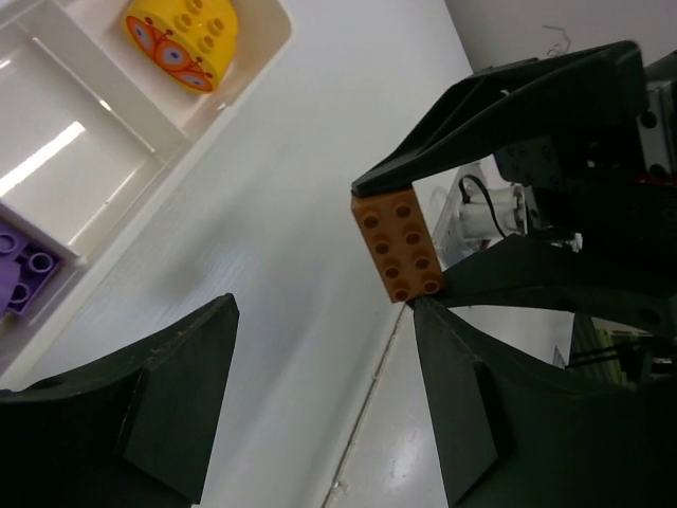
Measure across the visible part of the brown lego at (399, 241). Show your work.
Real size ≈ 3.0 cm
Endpoints: (370, 252), (427, 232)
Apparent size = √((427 − 370)² + (252 − 232)²) = 60 px
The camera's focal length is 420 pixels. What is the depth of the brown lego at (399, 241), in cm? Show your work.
Distance from the camera = focal length × real size / apparent size = 420 × 3.0 / 60 = 21.0 cm
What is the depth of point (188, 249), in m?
0.272
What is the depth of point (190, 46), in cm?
24.3
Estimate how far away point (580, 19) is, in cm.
61.0
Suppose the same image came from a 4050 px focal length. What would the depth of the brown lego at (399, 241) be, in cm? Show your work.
Distance from the camera = focal length × real size / apparent size = 4050 × 3.0 / 60 = 202.5 cm
